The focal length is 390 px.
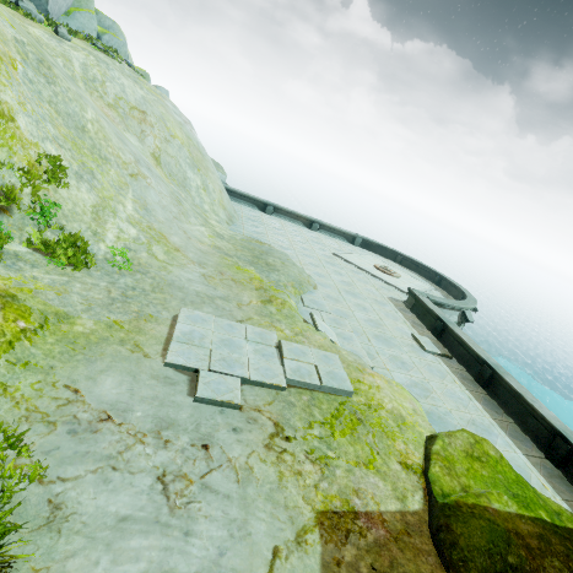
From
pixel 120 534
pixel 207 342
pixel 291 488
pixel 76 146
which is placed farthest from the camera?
pixel 76 146

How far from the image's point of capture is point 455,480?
22.6 feet

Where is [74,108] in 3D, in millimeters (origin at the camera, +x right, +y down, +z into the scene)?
(-6494, -5484, 13221)

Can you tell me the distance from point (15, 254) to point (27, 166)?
2681 mm

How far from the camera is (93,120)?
13.9 metres

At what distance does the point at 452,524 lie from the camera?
5702 mm

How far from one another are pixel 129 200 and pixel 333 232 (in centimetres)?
1955

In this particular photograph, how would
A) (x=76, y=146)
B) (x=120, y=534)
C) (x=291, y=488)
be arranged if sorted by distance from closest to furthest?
(x=120, y=534)
(x=291, y=488)
(x=76, y=146)

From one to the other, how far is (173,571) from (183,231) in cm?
1202

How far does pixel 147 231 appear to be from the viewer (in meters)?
12.8

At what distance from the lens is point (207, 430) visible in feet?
20.9

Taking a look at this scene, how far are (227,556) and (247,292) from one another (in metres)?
8.37

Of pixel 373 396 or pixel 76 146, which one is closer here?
pixel 373 396

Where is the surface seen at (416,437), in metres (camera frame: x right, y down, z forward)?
(2.82, 3.26, 8.06)

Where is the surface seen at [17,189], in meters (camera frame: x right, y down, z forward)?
(-5.95, -2.14, 9.59)

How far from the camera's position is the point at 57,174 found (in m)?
10.8

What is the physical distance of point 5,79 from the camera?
10559 mm

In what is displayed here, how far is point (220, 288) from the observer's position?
1187 centimetres

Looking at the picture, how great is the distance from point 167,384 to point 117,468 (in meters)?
1.91

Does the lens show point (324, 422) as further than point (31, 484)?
Yes

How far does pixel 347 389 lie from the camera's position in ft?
27.8

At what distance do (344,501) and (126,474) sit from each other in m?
3.12

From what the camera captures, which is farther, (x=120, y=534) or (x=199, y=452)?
(x=199, y=452)
